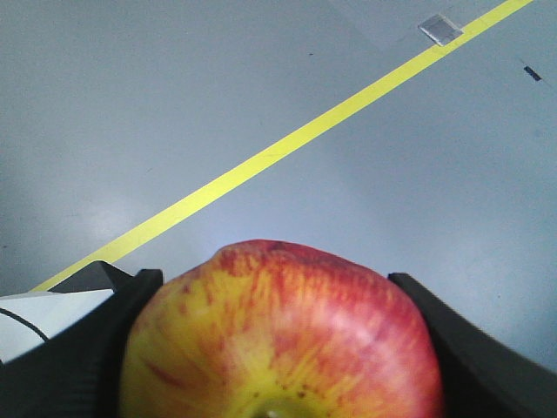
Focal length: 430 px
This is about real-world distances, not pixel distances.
how far between the spot at (476, 184) and the spot at (387, 293) -> 1.29 meters
The spot at (372, 89) and the spot at (387, 293): which of them is farther from the lens? -> the spot at (372, 89)
Which is at less depth: the spot at (163, 239) or the spot at (327, 314)? -> the spot at (327, 314)
Camera-to-spot at (298, 192) range? -> 1.22 meters
Could you estimate how far the spot at (476, 184) is from the camera? -> 1.26 meters
Quick one: depth of the spot at (511, 124)? -> 1.35 meters
